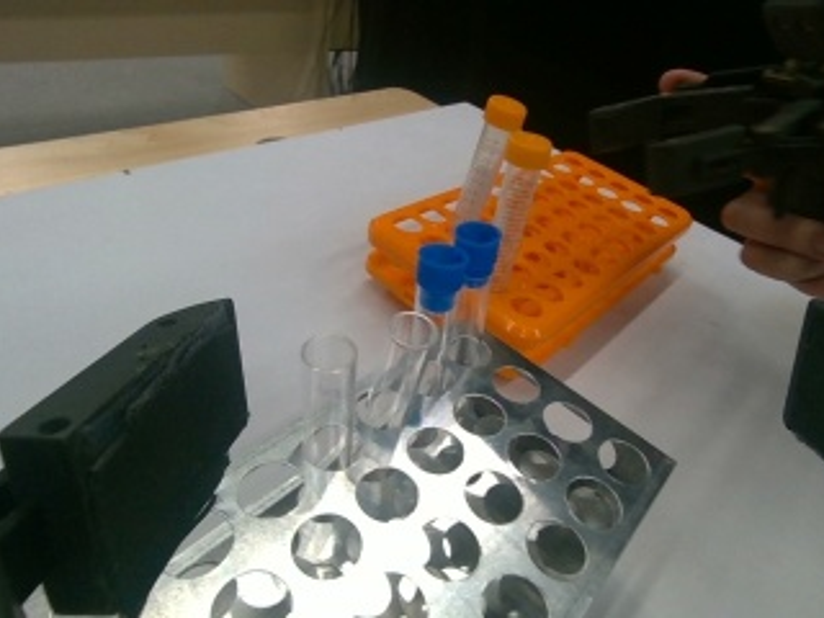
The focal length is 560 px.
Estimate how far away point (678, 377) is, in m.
0.35
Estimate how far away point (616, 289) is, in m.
0.36
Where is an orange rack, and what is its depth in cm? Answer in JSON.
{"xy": [606, 227], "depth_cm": 38.6}
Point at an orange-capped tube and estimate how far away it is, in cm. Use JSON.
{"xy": [505, 112], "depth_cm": 28.4}
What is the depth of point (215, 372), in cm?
7.7
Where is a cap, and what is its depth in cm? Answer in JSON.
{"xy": [441, 261], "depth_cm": 18.4}
